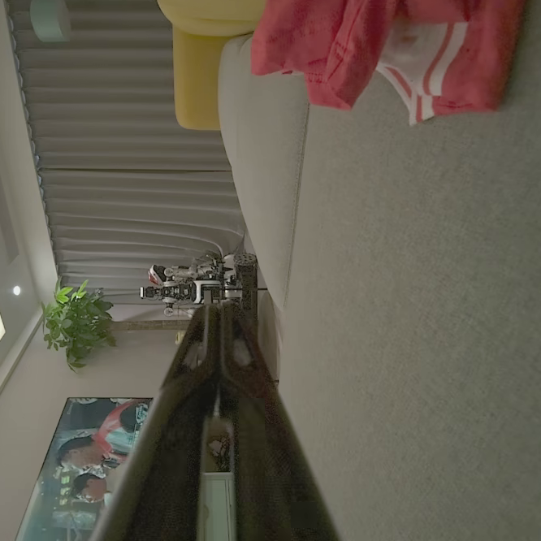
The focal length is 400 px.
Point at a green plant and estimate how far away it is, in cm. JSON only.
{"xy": [77, 316], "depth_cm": 392.2}
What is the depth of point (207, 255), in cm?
452.7
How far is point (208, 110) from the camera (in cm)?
289.6
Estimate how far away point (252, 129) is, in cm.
96.0
